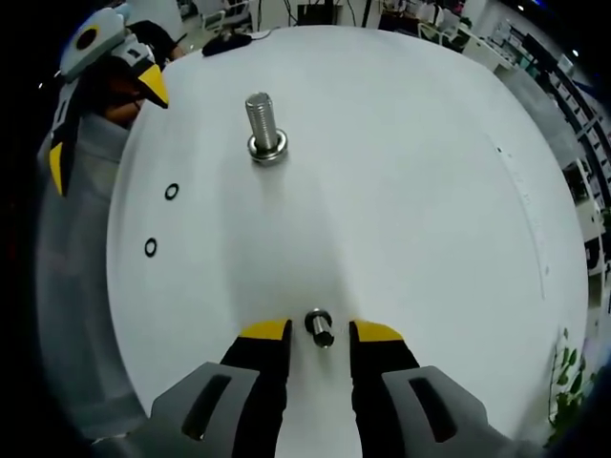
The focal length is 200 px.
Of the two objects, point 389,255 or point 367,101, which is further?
point 367,101

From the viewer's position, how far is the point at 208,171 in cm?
17.3

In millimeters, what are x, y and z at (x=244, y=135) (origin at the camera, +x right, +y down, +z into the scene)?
(-71, -103, 186)

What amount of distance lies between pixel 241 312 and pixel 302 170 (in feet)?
0.426

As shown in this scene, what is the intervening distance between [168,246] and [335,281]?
0.152 m

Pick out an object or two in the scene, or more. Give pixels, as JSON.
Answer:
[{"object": "small bolt", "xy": [320, 328]}]

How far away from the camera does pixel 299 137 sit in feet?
0.608

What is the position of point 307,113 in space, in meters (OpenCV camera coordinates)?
(-0.006, -0.133, 0.196)

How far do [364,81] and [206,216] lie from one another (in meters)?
0.267

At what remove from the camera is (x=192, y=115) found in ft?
0.651

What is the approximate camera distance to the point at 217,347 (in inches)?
5.16

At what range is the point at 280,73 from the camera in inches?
8.75

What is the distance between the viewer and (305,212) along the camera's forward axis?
16.3 centimetres

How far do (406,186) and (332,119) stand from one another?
4.13 inches

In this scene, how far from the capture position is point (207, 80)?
22.5cm

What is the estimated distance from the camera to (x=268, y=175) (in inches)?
6.78

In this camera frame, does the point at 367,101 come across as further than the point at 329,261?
Yes
